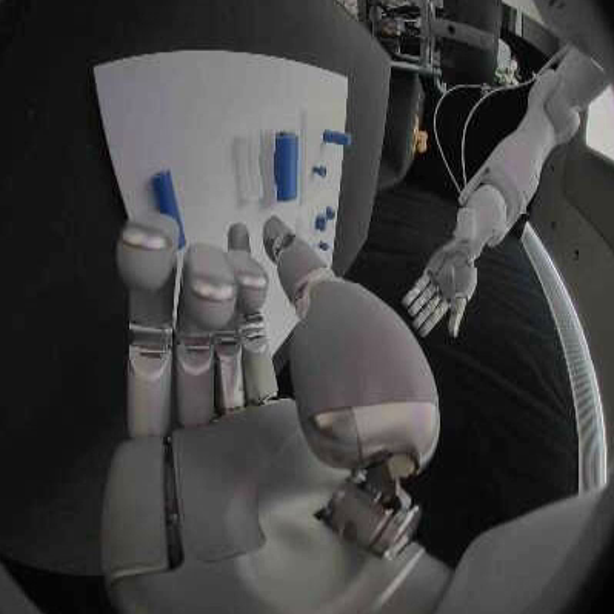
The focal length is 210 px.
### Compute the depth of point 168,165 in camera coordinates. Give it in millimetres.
Point 168,165 sits about 118 millimetres away.

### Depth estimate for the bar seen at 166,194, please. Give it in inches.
Approximately 4.4 inches.

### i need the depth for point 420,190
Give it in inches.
The depth is 118.2 inches.

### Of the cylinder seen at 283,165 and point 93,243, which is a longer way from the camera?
The cylinder seen at 283,165 is more distant.

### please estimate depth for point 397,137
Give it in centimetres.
Somewhere near 131.3 centimetres.

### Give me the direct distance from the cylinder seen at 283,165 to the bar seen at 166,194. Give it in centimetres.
The distance is about 12.7 centimetres.

